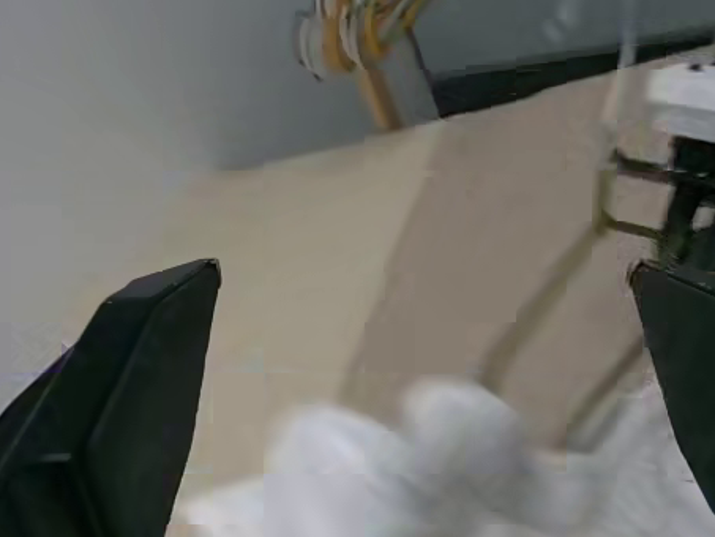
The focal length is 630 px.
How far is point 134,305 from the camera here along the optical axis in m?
0.077

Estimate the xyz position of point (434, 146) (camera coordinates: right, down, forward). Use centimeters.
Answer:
(9.4, -14.9, 75.0)

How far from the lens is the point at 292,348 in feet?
1.797

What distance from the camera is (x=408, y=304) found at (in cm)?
53.0

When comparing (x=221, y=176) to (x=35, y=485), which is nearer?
(x=35, y=485)

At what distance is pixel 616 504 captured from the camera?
1.022 ft

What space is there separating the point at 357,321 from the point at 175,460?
459mm

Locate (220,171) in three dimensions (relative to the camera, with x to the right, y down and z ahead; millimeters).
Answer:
(-207, -147, 939)

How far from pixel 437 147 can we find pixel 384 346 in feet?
1.079

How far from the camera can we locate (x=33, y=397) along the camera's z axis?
2.61 inches

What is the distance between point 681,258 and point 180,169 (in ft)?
2.303

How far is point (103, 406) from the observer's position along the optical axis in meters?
0.064

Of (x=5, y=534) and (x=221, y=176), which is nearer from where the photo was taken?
(x=5, y=534)

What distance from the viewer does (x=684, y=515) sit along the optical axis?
29.2cm

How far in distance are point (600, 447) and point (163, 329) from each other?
0.320 metres

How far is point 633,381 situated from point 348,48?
478 millimetres

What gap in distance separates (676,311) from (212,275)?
0.236ft

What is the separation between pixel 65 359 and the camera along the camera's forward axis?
2.76 inches

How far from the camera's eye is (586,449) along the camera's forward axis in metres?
0.343

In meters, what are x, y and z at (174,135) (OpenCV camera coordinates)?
(-0.256, -0.187, 0.867)
